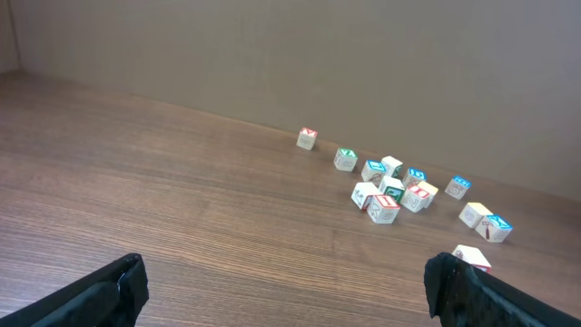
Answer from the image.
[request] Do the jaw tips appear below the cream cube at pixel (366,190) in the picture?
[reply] Yes.
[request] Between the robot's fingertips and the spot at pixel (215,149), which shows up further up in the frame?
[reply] The spot at pixel (215,149).
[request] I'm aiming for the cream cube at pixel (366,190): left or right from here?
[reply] Right.
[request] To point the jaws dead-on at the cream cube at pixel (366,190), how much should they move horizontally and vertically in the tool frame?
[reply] 11.1cm to the right / 15.7cm down.
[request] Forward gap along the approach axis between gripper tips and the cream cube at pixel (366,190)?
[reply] About 31.0cm.
